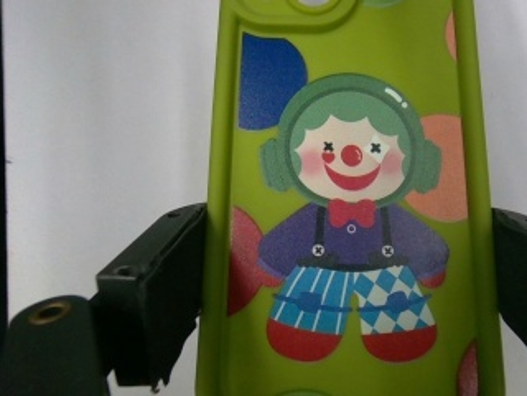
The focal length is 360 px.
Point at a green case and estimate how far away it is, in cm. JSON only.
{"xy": [351, 309], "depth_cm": 8.1}
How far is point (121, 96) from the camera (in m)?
0.19
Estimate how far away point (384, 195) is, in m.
0.09
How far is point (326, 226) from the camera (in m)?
0.09
